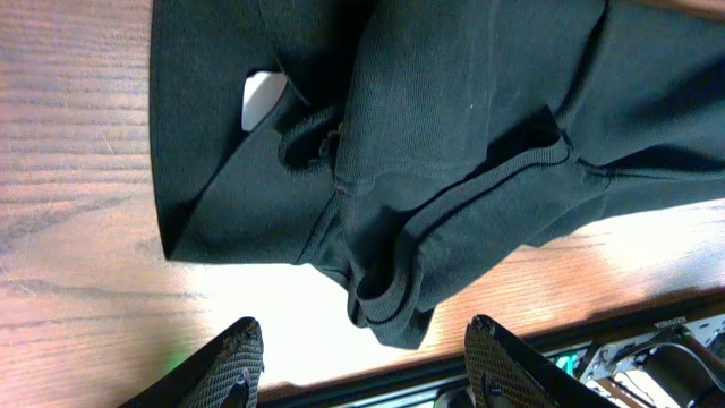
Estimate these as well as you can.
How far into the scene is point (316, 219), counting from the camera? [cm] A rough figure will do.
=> Approx. 21 cm
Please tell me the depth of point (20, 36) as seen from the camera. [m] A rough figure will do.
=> Approx. 0.14 m
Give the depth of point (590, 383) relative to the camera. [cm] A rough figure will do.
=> Approx. 41 cm
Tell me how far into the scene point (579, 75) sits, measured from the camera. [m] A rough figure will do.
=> Approx. 0.22 m
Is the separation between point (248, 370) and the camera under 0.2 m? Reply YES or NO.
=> YES
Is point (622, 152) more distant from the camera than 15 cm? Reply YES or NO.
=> YES
